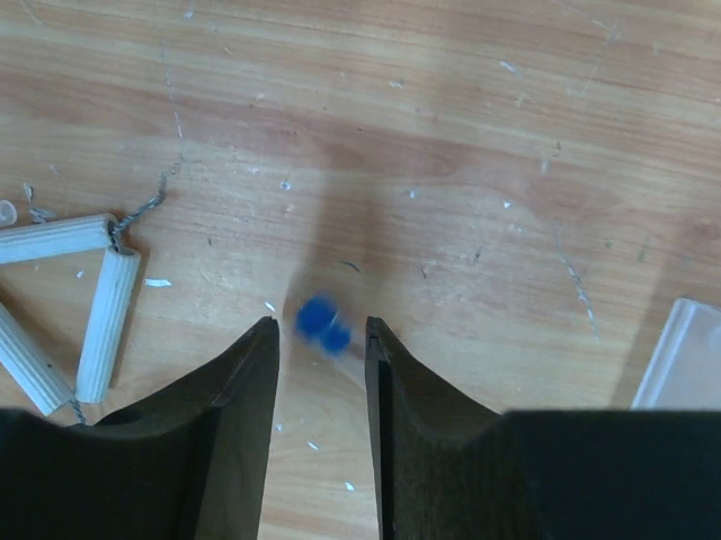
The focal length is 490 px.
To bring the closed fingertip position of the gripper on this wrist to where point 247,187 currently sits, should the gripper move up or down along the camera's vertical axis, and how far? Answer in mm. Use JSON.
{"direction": "up", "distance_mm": 45}

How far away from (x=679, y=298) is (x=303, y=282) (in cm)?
12.2

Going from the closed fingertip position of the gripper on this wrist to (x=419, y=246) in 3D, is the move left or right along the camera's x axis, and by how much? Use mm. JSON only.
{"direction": "right", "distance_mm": 31}

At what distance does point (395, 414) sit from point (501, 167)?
9.8 cm

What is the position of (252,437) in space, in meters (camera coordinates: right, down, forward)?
(-0.023, 0.036, 0.103)

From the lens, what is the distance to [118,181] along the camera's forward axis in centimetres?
15.0

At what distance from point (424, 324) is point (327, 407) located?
0.148 ft

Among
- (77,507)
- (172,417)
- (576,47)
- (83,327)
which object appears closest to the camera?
(77,507)

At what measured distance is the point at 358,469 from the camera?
0.176 metres

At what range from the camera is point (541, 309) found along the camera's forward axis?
0.161 meters

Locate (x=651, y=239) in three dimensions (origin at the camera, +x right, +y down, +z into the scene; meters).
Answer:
(0.091, -0.010, 0.155)

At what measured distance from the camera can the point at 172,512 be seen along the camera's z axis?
60 mm

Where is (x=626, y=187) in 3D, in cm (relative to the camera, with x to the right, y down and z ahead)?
(8.2, -2.5, 15.1)

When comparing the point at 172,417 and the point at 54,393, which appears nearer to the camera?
the point at 172,417

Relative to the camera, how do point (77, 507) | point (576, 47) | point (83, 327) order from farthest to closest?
point (83, 327), point (576, 47), point (77, 507)

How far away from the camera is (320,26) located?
5.47 inches

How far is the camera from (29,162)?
0.486ft

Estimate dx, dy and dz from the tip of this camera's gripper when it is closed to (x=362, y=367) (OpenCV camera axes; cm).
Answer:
(1.2, 1.5, 1.7)

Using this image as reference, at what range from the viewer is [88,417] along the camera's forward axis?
0.169 metres

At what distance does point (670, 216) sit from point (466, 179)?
0.213 feet

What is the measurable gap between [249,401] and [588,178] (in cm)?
11.9

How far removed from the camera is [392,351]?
0.367 feet

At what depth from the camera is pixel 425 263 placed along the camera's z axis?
0.157 meters

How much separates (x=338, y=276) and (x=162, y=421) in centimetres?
9.3

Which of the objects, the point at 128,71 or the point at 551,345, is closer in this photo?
the point at 128,71

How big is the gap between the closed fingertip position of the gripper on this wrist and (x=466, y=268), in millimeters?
50
